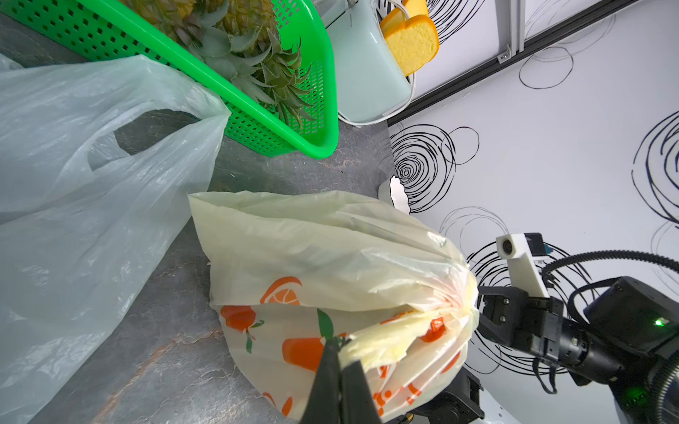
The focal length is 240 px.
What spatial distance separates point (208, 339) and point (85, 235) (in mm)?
132

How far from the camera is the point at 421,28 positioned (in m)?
0.42

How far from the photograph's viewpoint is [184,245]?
236 mm

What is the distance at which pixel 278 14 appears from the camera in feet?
1.22

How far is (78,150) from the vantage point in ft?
0.52

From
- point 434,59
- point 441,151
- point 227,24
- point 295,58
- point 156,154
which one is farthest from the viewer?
point 441,151

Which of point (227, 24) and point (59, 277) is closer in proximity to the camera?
point (59, 277)

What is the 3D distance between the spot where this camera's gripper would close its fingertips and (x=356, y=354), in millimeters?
14

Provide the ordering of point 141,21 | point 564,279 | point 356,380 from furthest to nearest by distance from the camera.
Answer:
point 564,279 → point 141,21 → point 356,380

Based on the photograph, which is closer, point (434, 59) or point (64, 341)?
point (64, 341)

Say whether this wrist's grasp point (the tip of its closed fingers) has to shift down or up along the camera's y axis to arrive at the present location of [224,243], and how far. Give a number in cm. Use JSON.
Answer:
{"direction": "up", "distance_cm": 2.9}

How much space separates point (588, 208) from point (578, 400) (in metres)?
0.42

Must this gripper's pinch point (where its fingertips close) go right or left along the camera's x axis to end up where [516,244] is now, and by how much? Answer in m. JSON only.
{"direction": "right", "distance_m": 0.240}

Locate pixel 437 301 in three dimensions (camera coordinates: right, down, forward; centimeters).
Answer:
(5.3, 4.3, 12.5)

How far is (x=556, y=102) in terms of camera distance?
2.160 ft

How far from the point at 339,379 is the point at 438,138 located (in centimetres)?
89.1

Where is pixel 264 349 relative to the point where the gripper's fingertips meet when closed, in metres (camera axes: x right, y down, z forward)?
(-0.058, 0.052, 0.095)

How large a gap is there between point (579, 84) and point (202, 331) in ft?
3.22

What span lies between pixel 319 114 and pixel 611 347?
0.46 meters

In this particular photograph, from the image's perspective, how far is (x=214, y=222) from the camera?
0.18 metres

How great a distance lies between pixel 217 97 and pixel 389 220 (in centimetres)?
18.7

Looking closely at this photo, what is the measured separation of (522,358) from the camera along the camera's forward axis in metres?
0.61

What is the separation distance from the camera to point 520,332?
0.28 m

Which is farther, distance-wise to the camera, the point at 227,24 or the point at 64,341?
the point at 227,24

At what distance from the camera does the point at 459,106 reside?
2.653 ft

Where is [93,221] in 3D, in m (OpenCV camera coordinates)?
(-0.177, 0.005, 0.172)

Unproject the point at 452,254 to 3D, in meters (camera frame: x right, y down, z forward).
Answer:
(0.072, 0.024, 0.148)
